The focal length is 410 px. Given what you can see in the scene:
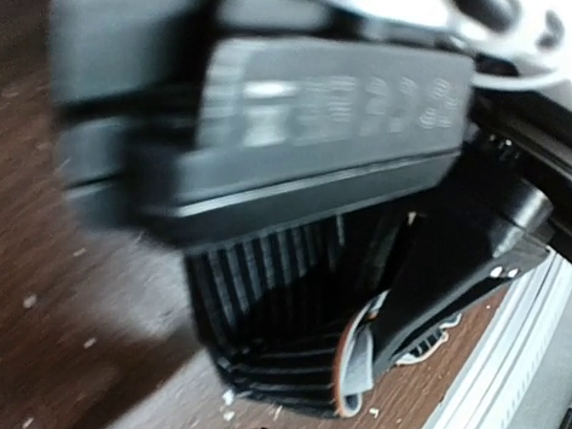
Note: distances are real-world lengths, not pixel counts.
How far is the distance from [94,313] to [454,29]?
104 millimetres

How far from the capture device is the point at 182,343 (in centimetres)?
11.6

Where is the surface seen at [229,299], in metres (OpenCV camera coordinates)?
(-0.017, 0.025, 0.118)

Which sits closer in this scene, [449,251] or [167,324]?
[449,251]

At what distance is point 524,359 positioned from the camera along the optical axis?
0.30 m

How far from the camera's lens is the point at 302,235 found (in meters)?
0.12

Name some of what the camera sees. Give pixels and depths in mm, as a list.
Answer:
- striped underwear (278, 301): 124 mm

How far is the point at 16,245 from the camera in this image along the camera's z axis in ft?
0.28

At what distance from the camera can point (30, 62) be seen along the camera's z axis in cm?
8.5

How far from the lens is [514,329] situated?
27.5 centimetres

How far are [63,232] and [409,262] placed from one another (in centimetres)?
8.8

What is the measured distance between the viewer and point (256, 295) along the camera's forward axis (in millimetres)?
121

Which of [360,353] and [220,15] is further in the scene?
[360,353]

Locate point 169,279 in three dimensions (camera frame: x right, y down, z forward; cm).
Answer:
(-3.4, 1.8, 11.3)

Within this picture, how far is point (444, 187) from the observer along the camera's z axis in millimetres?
85

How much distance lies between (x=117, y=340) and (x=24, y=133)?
0.197 ft

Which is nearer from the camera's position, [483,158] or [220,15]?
[220,15]

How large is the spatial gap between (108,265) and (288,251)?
0.05 m
